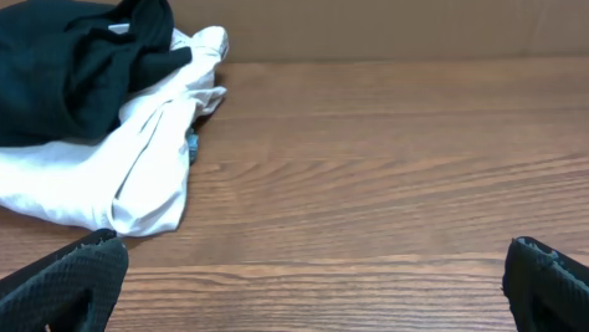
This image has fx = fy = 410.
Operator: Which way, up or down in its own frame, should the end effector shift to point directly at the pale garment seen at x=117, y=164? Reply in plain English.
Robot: Go down.
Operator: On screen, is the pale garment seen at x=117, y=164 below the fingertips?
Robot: No.
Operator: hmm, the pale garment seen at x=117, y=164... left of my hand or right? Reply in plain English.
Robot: I'm going with left.
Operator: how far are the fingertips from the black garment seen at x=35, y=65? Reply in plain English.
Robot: Distance is 0.306 m.
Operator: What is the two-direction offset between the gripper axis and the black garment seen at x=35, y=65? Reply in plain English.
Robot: You'd move 0.213 m left and 0.032 m down.
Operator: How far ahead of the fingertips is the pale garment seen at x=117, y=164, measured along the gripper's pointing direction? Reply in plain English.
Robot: About 0.205 m.
